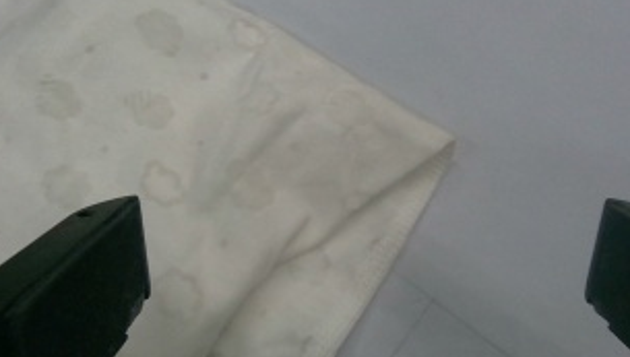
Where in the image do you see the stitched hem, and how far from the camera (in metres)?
(376, 256), 0.148 metres

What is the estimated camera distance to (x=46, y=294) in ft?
0.204

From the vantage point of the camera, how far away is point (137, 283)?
89mm

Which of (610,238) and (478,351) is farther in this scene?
(478,351)

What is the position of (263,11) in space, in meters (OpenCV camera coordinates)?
(-0.022, -0.072, 0.195)

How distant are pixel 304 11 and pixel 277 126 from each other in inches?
2.49

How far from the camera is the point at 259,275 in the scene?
0.479 ft

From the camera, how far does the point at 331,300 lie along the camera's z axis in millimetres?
144

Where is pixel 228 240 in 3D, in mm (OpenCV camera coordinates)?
(-28, 20, 143)

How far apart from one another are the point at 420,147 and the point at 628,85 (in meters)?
0.082

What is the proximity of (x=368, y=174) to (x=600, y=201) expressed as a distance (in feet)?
0.257

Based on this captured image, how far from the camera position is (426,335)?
0.460 ft

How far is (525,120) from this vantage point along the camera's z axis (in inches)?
6.39

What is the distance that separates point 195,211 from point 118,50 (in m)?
0.071

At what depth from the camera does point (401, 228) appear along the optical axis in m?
0.152

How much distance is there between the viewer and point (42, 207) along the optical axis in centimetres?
14.7

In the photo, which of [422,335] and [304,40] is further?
[304,40]

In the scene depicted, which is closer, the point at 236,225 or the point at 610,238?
the point at 610,238
